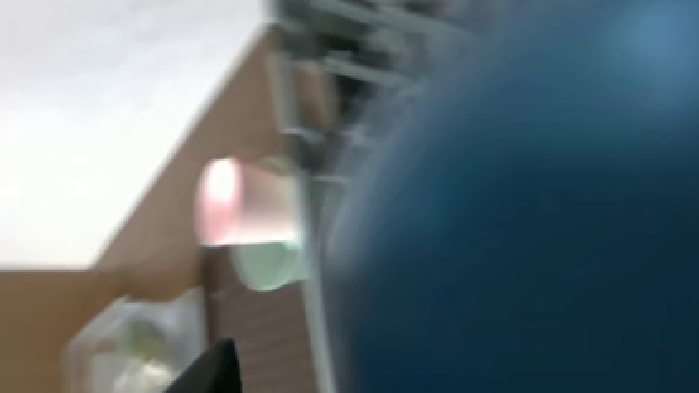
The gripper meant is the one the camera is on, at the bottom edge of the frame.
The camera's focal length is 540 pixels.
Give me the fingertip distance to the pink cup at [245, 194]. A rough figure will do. 360mm
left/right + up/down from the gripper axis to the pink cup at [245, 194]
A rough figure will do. left by 64mm, down by 124mm
